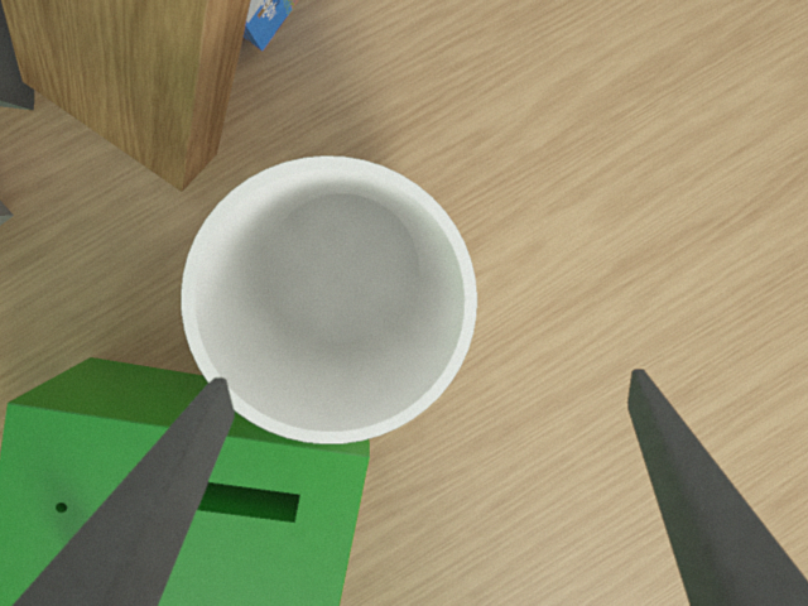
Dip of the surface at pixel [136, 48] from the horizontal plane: 61°
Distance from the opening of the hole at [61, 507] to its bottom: 0.6 cm
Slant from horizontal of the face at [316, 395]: 89°
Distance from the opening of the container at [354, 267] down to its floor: 12.2 cm
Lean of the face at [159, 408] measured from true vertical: 0°
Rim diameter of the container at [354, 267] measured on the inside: 8.3 cm
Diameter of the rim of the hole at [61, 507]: 0.4 cm
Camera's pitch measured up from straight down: 9°
